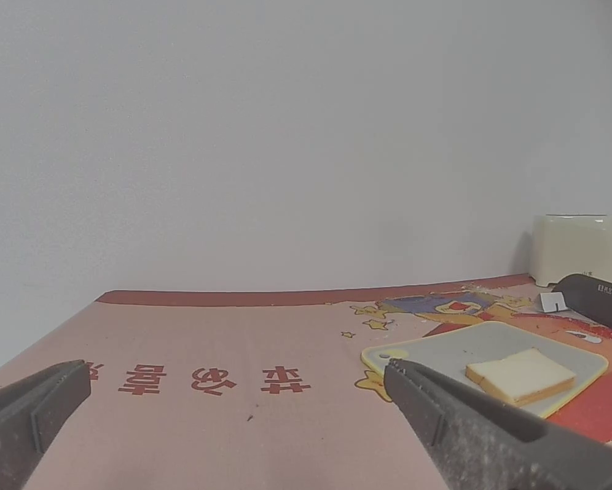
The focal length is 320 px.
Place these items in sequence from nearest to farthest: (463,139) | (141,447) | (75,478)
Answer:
(75,478)
(141,447)
(463,139)

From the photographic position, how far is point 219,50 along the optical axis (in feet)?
1.95

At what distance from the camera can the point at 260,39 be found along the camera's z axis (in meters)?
0.61

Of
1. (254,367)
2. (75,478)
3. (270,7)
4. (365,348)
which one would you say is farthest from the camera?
(270,7)

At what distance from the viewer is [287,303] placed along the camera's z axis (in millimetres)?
592

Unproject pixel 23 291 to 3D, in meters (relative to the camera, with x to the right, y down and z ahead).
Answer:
(-0.606, 0.120, 0.531)

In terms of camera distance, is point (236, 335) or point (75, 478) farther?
point (236, 335)

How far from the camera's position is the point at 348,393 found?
0.31 meters

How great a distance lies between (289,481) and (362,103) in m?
0.69

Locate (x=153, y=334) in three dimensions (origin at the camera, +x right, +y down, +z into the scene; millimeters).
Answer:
(-204, 128, 404)

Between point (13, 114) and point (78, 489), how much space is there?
0.75m

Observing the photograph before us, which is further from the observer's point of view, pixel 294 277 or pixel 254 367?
pixel 294 277

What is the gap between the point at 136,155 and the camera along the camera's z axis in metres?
0.57

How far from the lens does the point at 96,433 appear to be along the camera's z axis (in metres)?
0.20

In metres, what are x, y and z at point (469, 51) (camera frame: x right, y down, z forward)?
(0.452, -0.482, 0.739)

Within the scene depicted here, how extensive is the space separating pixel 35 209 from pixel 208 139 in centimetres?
41.0

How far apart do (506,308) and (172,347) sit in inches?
21.96

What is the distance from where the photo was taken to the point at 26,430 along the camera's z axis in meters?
0.05

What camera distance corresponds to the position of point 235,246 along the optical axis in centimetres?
64.1

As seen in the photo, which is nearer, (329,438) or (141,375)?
(329,438)

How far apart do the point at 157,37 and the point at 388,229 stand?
65.8cm

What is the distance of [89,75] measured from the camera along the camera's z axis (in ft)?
1.72

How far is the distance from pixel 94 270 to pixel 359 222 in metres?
0.57
